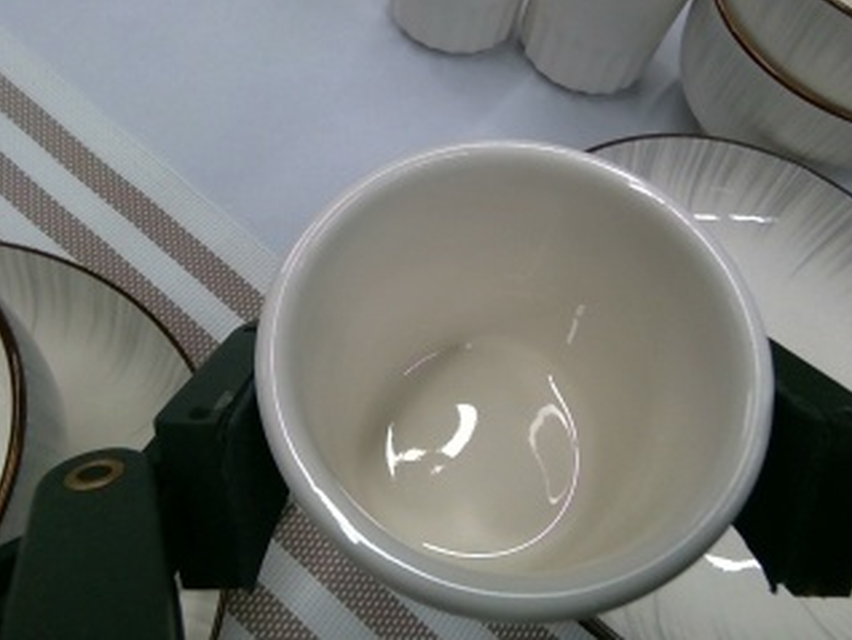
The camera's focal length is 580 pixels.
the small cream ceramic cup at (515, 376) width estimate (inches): 2.5
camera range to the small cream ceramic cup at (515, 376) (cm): 11.7
